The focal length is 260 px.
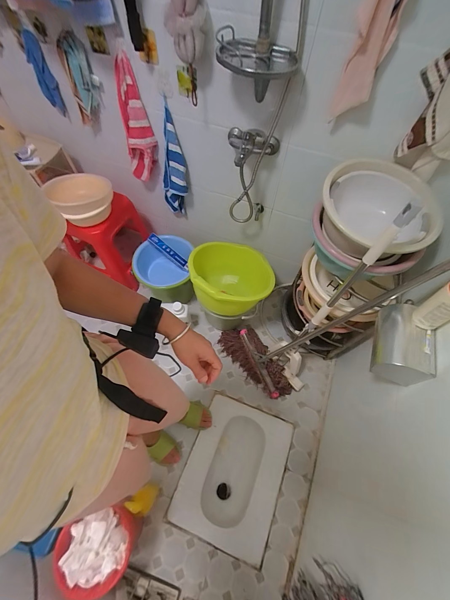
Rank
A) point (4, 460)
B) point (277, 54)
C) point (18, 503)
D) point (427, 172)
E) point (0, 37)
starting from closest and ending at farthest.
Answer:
point (4, 460) → point (18, 503) → point (277, 54) → point (427, 172) → point (0, 37)

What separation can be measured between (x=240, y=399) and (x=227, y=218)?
92.7cm

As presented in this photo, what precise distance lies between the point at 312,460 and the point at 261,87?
1.45 metres

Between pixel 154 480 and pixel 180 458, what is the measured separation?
13.8 centimetres

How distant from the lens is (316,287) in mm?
987

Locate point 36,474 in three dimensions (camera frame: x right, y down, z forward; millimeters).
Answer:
(-191, 176, 259)

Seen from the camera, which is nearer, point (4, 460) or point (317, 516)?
point (4, 460)

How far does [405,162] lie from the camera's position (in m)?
0.79

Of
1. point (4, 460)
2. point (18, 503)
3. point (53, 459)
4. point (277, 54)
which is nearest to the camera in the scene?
point (4, 460)

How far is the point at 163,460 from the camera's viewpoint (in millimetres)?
1133

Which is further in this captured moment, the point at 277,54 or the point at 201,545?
the point at 201,545

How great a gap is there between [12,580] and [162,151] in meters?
1.54

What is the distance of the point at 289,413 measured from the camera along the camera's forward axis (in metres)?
1.27

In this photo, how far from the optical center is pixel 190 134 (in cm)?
97.3

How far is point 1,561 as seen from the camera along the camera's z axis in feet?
2.58

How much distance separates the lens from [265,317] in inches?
59.61

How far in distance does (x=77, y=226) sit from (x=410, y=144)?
4.176 ft

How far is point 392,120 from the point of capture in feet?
2.53

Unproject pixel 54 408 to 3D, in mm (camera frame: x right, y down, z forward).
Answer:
(-181, 115, 272)

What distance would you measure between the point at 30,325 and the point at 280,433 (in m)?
1.27

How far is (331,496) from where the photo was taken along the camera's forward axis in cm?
103.9

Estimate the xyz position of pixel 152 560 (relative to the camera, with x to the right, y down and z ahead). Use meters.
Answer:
(-0.278, 1.003, 0.986)

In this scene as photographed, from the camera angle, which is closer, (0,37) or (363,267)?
(363,267)
